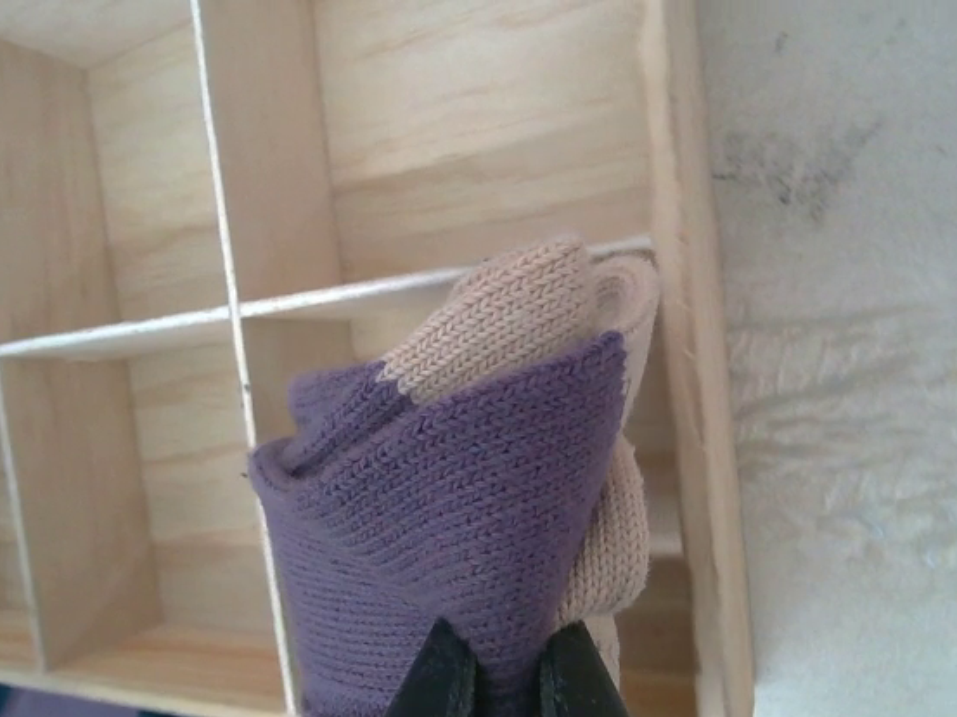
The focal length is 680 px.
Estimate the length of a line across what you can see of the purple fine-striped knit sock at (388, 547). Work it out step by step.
Physical size: about 4.1 cm
Endpoints: (268, 521), (562, 585)
Size in pixels = sqrt((562 - 268)^2 + (585 - 521)^2) = 301 px
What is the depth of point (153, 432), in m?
0.261
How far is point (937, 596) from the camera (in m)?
0.157
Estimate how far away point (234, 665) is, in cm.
22.1
